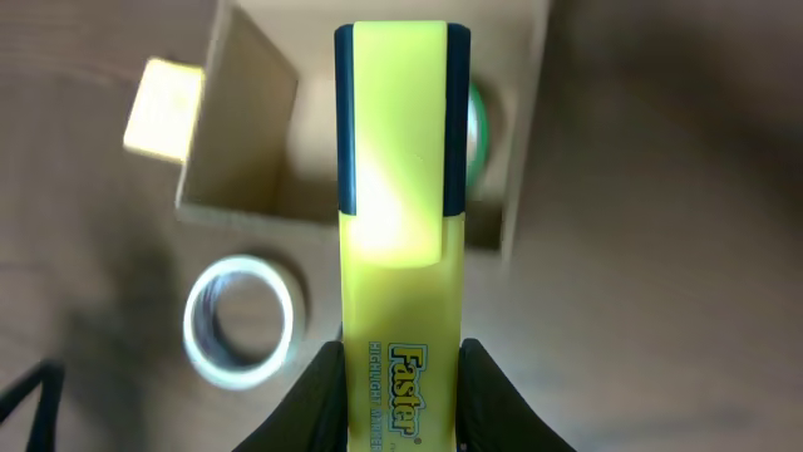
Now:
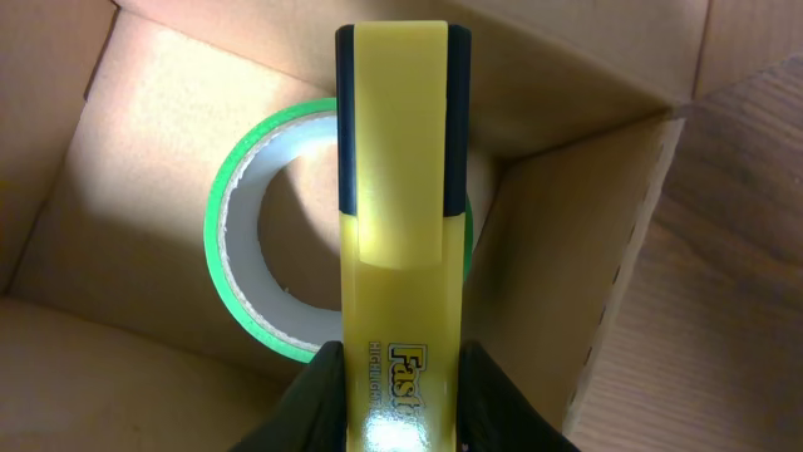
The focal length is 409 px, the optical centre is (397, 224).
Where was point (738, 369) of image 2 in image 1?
[763, 193]
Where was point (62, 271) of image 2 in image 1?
[289, 209]
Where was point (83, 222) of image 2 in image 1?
[295, 182]
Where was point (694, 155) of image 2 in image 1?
[666, 47]
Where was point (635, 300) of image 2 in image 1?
[647, 158]
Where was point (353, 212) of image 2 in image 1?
moved
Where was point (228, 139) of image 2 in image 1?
hidden
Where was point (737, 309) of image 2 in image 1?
[745, 146]
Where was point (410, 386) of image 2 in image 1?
moved
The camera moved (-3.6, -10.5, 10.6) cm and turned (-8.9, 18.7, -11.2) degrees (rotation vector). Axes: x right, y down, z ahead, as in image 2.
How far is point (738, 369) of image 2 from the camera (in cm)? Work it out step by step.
Match in image 1: (763, 193)
Lens distortion: small
Without the rotation = (763, 193) rotated by (8.9, -18.7, 11.2) degrees = (579, 188)
Disparity in y = 188 - 369 = -181 px
Pixels from centre = 188 - 224 = -36 px
Depth = (focal length * move down - pixels from centre * move ahead) / disparity = (409 * (-10.5) - (-36) * 10.6) / (-181) = (-4294.5 - (-381.6)) / (-181) = -3912.9 / (-181) = 21.6 cm
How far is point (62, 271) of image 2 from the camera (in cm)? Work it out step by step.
Match in image 1: (289, 209)
Lens distortion: small
Without the rotation = (289, 209) rotated by (8.9, -18.7, 11.2) degrees = (135, 97)
Disparity in y = 97 - 271 = -174 px
Pixels from centre = 97 - 224 = -127 px
Depth = (focal length * move down - pixels from centre * move ahead) / disparity = (409 * (-10.5) - (-127) * 10.6) / (-174) = (-4294.5 - (-1346.2)) / (-174) = -2948.3 / (-174) = 16.9 cm
